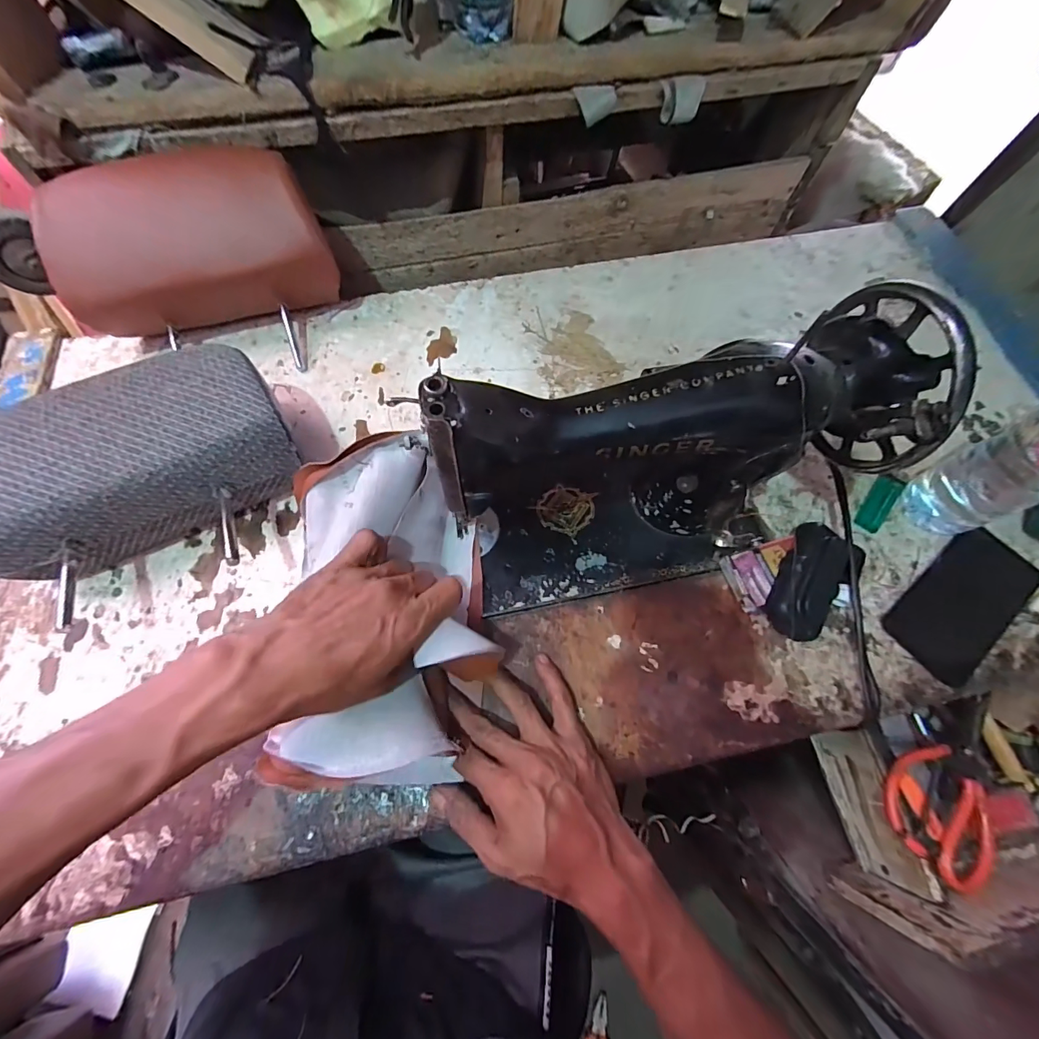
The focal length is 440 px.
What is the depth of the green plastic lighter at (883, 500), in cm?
44.6
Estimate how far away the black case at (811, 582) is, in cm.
39.6
